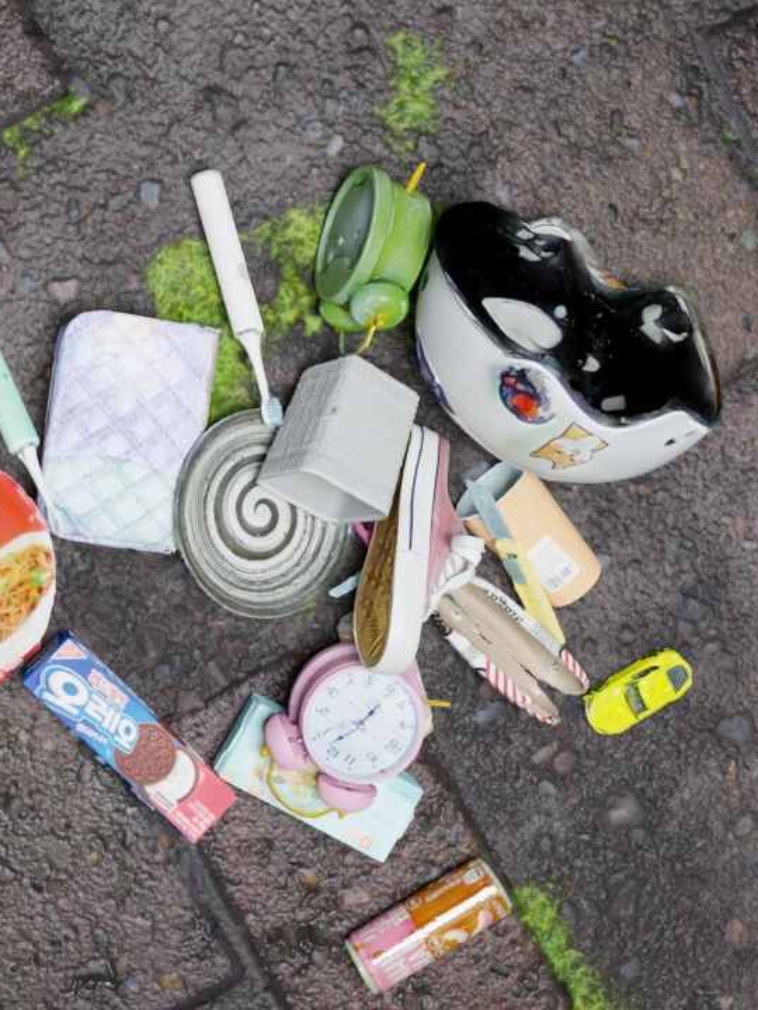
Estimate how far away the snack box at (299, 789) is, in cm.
113.4
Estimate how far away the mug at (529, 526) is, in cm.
112.9
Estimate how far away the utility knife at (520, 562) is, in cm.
110.7
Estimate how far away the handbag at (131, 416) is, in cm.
107.2
